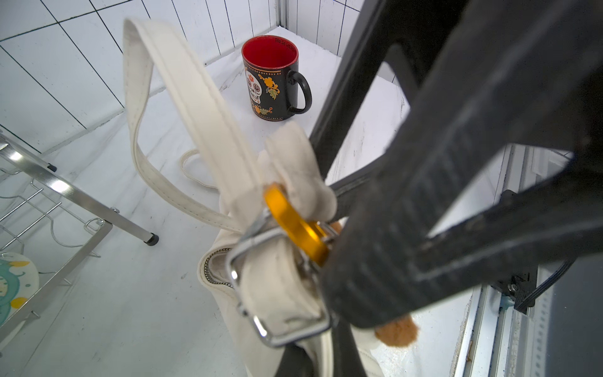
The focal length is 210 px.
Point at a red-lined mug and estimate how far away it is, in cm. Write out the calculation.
Position in the image: (271, 55)
Endpoints: (247, 83), (297, 71)
Span in the image = sqrt((297 - 247)^2 + (83 - 71)^2) = 51 px
Actual span: about 9.4 cm
Distance from the camera = focal length * actual span / span in the image = 210 * 9.4 / 51 = 38.7 cm
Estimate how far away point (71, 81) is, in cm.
36.2
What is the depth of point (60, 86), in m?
0.354
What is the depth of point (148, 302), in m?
0.269
